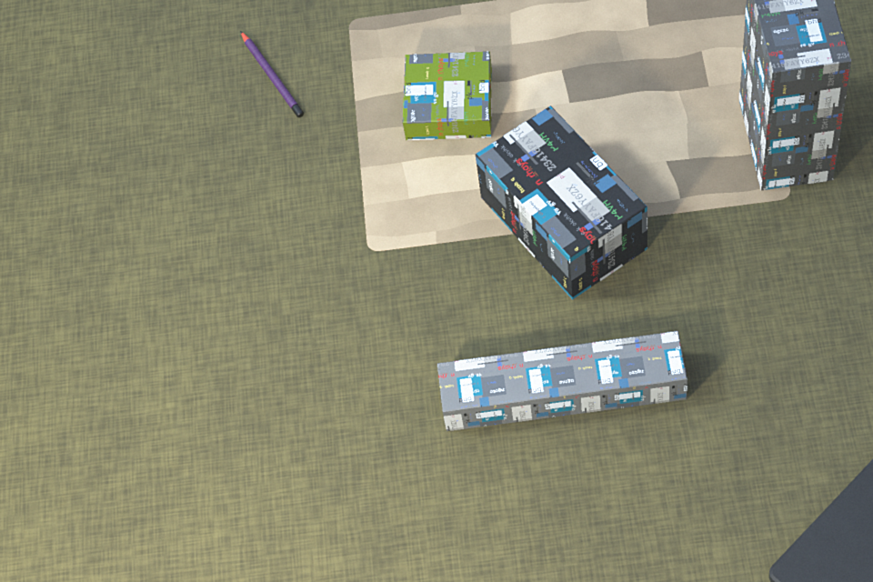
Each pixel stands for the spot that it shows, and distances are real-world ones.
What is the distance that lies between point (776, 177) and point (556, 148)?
0.620 feet

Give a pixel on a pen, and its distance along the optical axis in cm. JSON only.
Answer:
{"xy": [273, 75], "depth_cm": 170.6}

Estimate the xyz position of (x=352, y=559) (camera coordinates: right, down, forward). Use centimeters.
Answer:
(-6.5, 20.8, 147.0)

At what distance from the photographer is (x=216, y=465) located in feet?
5.00

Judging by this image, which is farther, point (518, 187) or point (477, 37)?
point (477, 37)

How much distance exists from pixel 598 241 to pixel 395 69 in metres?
0.30

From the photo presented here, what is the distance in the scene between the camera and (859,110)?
163.7 centimetres

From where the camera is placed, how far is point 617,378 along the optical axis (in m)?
1.49

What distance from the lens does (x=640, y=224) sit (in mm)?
1544

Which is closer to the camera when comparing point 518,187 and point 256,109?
point 518,187

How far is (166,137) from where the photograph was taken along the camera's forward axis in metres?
1.69

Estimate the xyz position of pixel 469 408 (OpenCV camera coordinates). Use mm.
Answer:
(26, 92, 1488)

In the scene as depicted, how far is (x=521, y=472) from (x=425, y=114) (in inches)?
13.41

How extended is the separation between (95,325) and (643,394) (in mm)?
465

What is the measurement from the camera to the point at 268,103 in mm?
1701

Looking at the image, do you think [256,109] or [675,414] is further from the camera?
[256,109]

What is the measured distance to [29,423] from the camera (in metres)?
1.56

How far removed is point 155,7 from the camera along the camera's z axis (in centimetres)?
176.9
